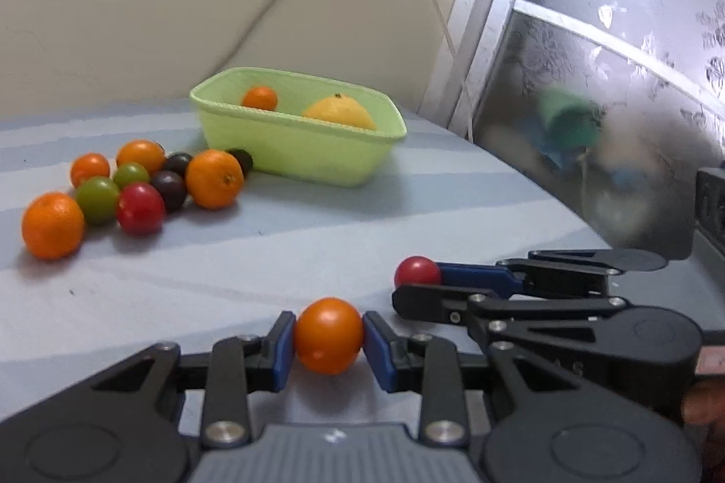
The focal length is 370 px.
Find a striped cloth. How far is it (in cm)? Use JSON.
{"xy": [434, 203], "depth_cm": 31.5}
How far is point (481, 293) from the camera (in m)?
0.155
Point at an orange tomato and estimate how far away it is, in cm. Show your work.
Pixel: (329, 331)
Edges: (311, 369), (345, 302)
Apparent size = sqrt((345 - 311)^2 + (369 - 302)^2) = 75 px
Real size: about 3.0 cm
Distance = focal length * real size / apparent size = 370 * 3.0 / 75 = 14.8 cm
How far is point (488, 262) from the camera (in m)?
0.260
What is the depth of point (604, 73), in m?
0.416
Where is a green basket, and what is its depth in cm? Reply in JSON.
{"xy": [288, 144], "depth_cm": 26.6}
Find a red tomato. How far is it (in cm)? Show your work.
Pixel: (420, 270)
Edges: (395, 272), (439, 269)
Apparent size = sqrt((439 - 395)^2 + (272 - 269)^2) = 44 px
Real size: about 2.4 cm
Distance = focal length * real size / apparent size = 370 * 2.4 / 44 = 20.2 cm
